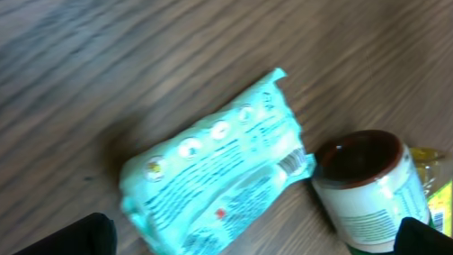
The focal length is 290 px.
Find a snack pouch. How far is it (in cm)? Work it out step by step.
Position in the image: (206, 181)
Endpoints: (139, 231), (299, 132)
Size in pixels = √((299 − 139)² + (231 − 132)²) = 188 px
Actual size ≈ 11.2 cm
Distance = focal length × actual size ÷ size in pixels = 290 × 11.2 ÷ 188 = 17.3 cm
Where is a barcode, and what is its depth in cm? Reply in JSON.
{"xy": [293, 163], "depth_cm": 19.3}
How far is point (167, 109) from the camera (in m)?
0.170
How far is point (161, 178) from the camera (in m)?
0.143
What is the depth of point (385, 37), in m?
0.260
